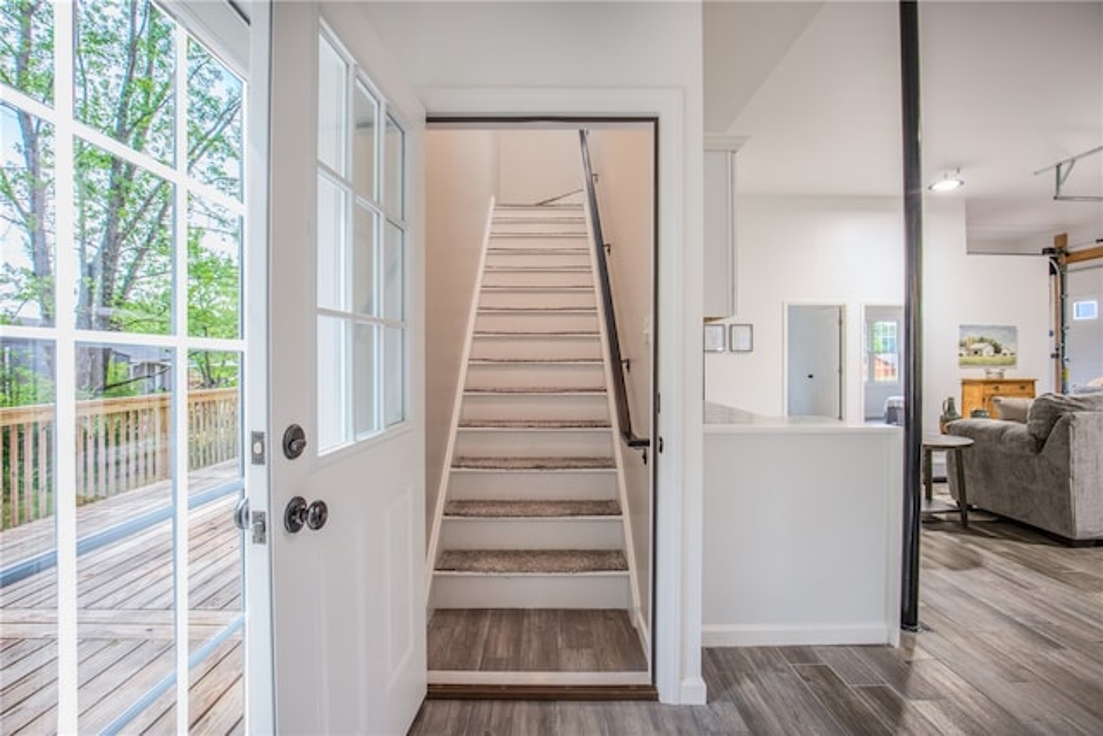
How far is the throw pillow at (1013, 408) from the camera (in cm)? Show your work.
Endpoints: (992, 401), (1033, 402)
True size ~ 34.1 cm
Apparent size = sqrt((1033 - 992)**2 + (402 - 401)**2) = 41 px
Focal length ~ 540 px
Distance = focal length * true size / apparent size = 540 * 34.1 / 41 = 449.1 cm
